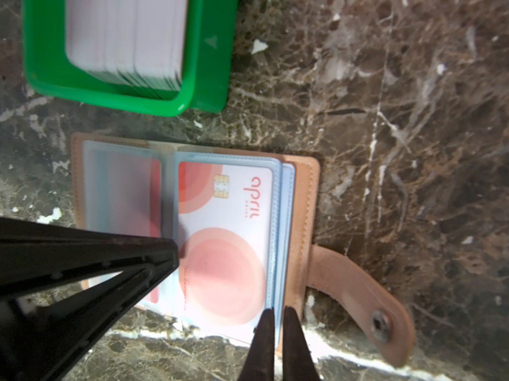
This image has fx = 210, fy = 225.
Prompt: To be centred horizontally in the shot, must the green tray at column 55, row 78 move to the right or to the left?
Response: right

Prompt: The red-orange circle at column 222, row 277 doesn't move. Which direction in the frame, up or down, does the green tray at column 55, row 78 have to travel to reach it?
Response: down

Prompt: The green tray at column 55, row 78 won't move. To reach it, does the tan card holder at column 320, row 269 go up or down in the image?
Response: up

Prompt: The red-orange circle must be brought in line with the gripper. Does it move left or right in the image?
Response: right

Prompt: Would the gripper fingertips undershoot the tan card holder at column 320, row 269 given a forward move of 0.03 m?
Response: no

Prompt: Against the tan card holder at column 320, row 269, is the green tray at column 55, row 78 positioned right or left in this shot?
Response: left

